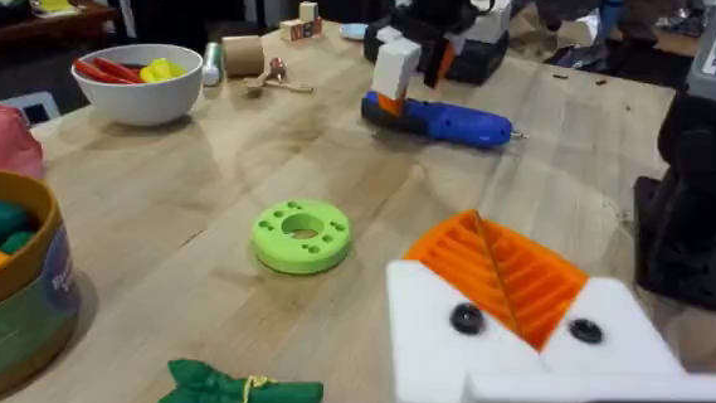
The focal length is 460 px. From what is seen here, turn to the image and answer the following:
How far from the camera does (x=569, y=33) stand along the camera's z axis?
3.525 feet

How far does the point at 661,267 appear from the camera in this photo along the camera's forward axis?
41.2 centimetres

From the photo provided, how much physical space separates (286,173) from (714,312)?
429 millimetres

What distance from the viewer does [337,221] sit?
0.423 metres

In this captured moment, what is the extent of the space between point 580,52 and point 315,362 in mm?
1046

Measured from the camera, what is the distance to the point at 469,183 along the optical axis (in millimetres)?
526

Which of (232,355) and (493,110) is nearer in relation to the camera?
(232,355)

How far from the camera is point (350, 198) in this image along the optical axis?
0.491m

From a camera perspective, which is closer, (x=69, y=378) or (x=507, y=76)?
(x=69, y=378)

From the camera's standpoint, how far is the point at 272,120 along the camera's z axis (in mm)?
632

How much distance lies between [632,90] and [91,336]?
2.848 ft

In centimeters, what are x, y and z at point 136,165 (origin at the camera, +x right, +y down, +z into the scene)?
(-25.0, -4.0, 52.3)

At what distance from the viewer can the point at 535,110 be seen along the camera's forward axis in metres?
0.703

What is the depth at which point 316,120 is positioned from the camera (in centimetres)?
63.9

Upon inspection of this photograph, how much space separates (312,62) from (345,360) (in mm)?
628

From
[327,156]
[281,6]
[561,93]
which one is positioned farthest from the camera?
[281,6]

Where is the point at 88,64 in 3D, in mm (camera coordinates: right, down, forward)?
(-341, -173, 589)

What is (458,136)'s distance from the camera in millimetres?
587

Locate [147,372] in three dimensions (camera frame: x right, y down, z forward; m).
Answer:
(-0.143, 0.116, 0.312)

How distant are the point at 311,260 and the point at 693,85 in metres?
0.329

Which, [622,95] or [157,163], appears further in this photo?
[622,95]

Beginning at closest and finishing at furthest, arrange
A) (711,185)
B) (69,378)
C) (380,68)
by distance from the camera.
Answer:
(69,378)
(711,185)
(380,68)

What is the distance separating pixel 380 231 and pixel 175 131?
319 millimetres
